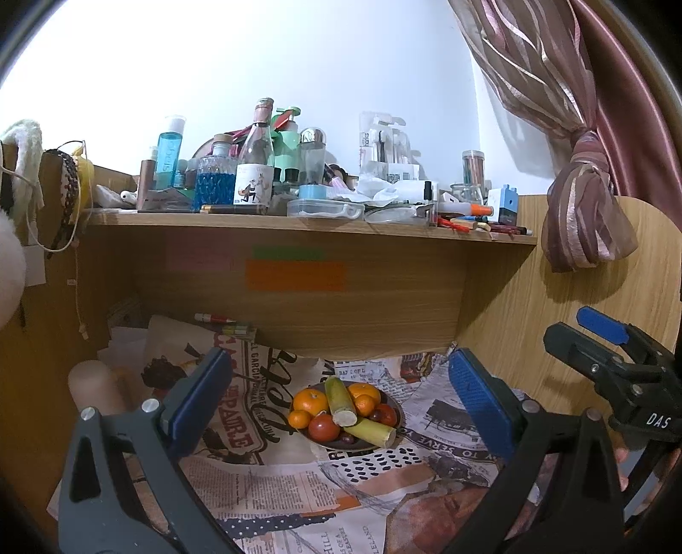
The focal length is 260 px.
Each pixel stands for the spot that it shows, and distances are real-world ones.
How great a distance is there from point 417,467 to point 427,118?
0.712m

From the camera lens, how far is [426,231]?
334 millimetres

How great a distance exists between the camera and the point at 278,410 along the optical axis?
42.4 cm

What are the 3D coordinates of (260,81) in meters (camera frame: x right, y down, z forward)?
(-0.175, -0.420, 0.434)

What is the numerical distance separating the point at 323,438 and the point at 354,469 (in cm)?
6.8

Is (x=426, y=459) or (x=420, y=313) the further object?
(x=420, y=313)

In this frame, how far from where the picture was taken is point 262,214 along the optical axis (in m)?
0.300

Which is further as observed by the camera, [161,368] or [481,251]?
[481,251]

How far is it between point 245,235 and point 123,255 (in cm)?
26.5

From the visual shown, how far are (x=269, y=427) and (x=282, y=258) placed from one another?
318 millimetres

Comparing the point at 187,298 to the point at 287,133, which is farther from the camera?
the point at 187,298

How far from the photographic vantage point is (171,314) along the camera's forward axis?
468 millimetres

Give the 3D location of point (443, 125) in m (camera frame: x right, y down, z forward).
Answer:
(0.257, -0.375, 0.547)

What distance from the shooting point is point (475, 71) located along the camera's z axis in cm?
52.2

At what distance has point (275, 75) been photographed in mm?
440

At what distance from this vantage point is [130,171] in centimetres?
39.7

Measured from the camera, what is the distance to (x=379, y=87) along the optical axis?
1.624ft

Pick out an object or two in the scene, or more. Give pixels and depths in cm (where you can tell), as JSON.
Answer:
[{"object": "fruits", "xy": [341, 411], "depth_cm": 33.7}, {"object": "dark plate", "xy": [392, 403]}, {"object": "worktop", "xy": [419, 490], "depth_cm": 24.9}]
